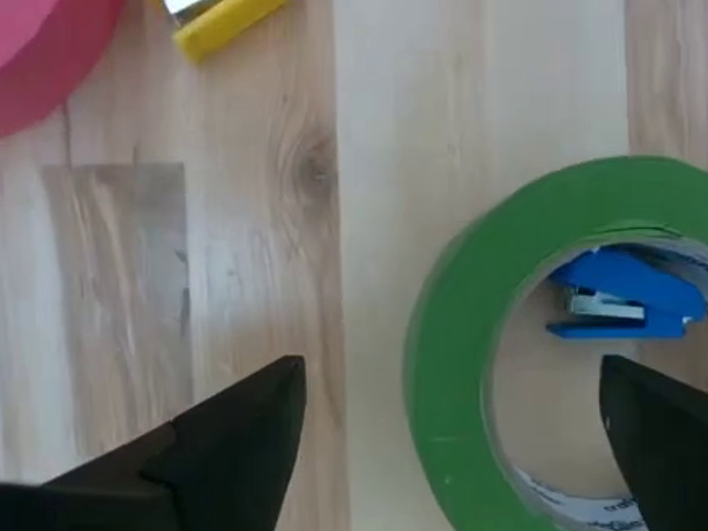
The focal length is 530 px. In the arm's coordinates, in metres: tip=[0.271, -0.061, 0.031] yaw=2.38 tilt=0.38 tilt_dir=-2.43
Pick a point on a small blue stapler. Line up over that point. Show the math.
Small blue stapler: pixel (624, 297)
Spot straight below the gripper: (445, 365)
Gap right in the image ≈ 0.049 m
Gap up in the image ≈ 0.017 m
Image right, in the arm's axes = (cos(yaw), sin(yaw)) = (cos(2.38), sin(2.38)) = (-0.724, 0.690)
Image up, in the arm's axes = (-sin(yaw), cos(yaw)) = (-0.690, -0.724)
Move = gap right × image right + gap up × image up = 0.049 × (-0.724, 0.690) + 0.017 × (-0.690, -0.724) = (-0.047, 0.022) m
New position = tip + move = (0.271, -0.061) + (-0.047, 0.022) = (0.224, -0.039) m
Length of the move = √((-0.047)² + 0.022²) = 0.052 m
Lined up already (within 0.02 m)? 0.052 ≥ 0.02, so no
